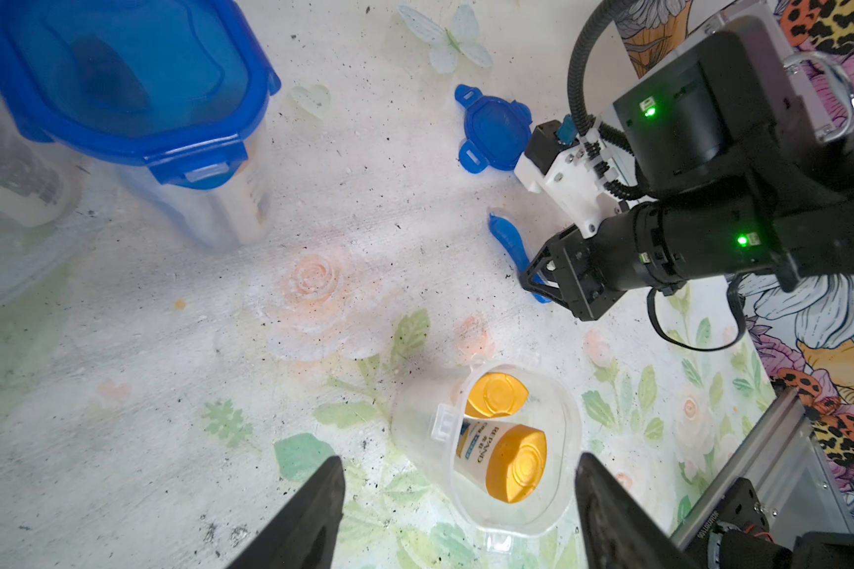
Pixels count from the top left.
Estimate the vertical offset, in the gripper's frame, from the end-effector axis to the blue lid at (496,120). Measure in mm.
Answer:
up: 76
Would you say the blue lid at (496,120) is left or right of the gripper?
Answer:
right
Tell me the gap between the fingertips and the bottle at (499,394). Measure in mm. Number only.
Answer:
93
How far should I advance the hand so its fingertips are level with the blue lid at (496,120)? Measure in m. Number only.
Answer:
0.365
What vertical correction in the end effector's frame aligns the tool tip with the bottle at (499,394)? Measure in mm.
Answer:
down: 46
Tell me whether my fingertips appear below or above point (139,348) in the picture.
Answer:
below
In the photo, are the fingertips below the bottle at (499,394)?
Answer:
yes
